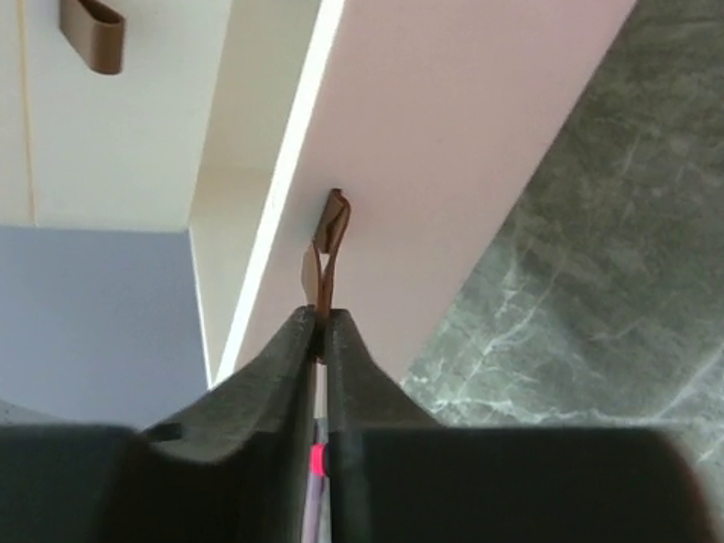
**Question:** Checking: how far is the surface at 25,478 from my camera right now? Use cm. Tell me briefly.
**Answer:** Measured from the camera, the surface at 25,478 is 3.2cm away.

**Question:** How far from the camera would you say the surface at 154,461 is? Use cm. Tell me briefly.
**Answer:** The surface at 154,461 appears at a camera distance of 3.6cm.

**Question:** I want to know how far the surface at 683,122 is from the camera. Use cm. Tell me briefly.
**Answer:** The distance between the lens and the surface at 683,122 is 22.3cm.

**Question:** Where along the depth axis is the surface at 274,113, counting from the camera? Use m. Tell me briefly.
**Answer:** The camera sees the surface at 274,113 at a depth of 0.311m.

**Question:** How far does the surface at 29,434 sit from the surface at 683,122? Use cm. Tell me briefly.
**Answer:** Straight-line distance, the surface at 683,122 to the surface at 29,434: 24.3cm.

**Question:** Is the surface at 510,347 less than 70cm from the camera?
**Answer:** Yes

